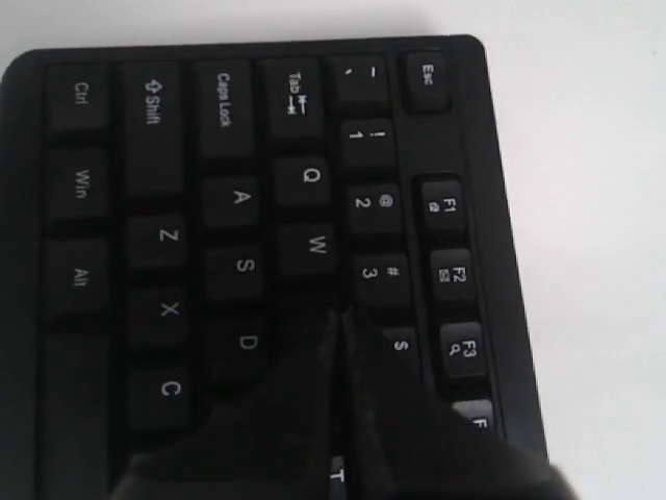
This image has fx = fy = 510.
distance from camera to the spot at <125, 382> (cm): 12.5
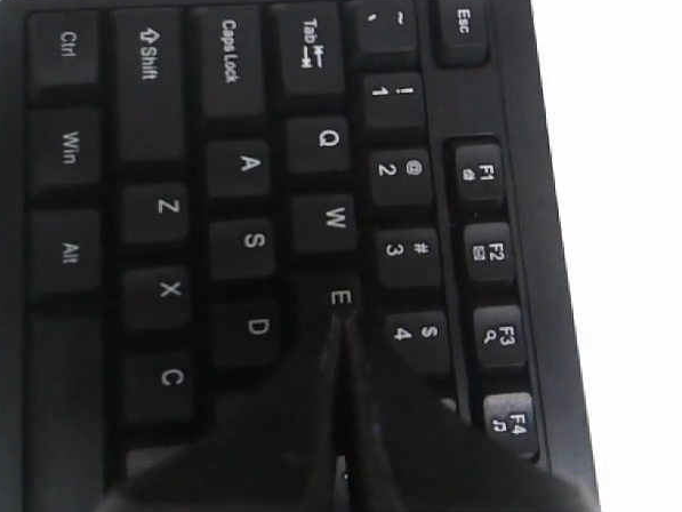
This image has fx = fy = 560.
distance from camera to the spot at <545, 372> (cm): 13.2
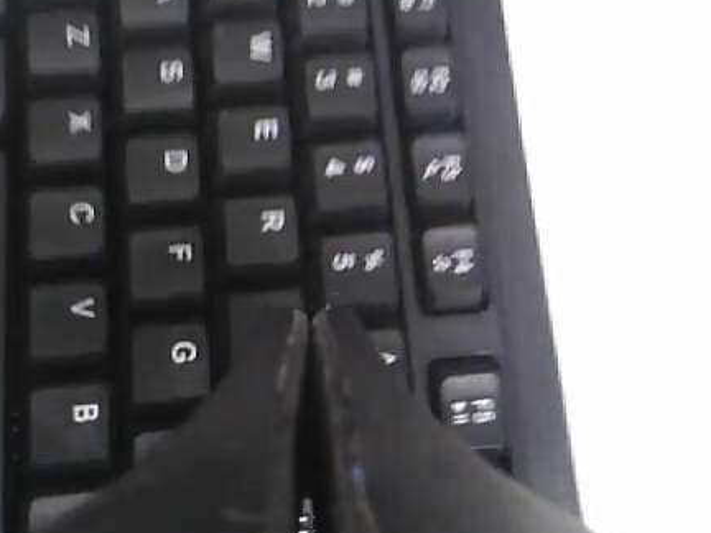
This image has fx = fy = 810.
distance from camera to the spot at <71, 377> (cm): 15.6
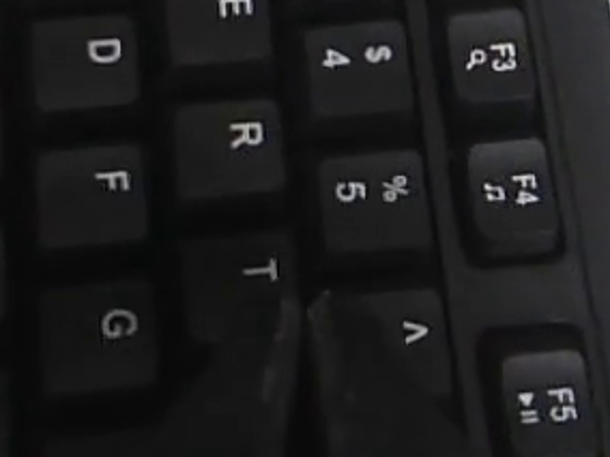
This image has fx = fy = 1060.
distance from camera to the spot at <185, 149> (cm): 14.4
